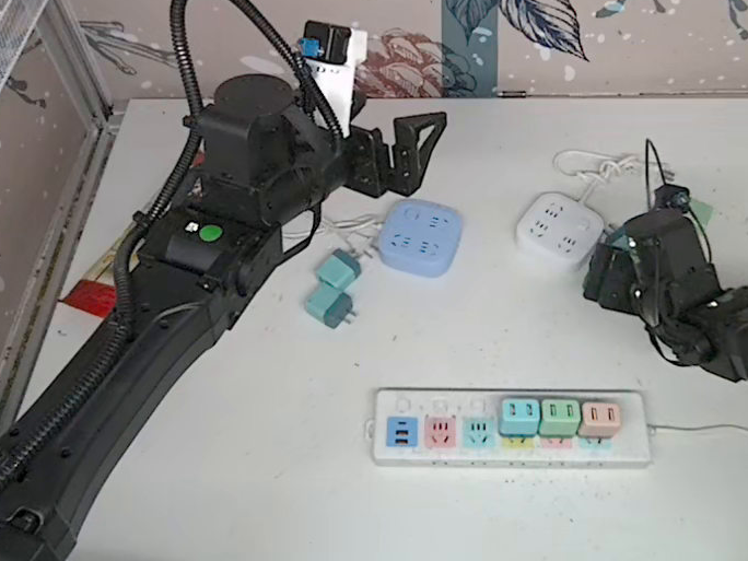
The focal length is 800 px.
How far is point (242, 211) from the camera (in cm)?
59.0
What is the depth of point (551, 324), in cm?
99.0
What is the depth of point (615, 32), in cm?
119.8
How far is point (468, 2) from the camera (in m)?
1.15
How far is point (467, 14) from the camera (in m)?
1.17
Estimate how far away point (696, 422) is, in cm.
90.1
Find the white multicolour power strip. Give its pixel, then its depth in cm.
(463, 428), 87.5 cm
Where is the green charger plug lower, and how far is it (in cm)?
(559, 417), 83.4 cm
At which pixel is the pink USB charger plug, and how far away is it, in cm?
(600, 420), 83.3 cm
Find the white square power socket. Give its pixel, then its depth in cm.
(568, 229), 104.4 cm
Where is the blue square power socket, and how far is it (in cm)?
(423, 237), 104.2 cm
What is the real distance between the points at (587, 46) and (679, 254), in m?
0.55
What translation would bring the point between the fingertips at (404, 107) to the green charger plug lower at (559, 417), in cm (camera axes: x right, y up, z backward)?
16.0, -31.8, -8.0
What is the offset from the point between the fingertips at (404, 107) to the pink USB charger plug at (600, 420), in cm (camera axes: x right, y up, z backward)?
20.3, -32.2, -7.9
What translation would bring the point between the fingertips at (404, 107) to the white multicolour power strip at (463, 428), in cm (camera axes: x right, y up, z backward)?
6.0, -34.3, -12.1
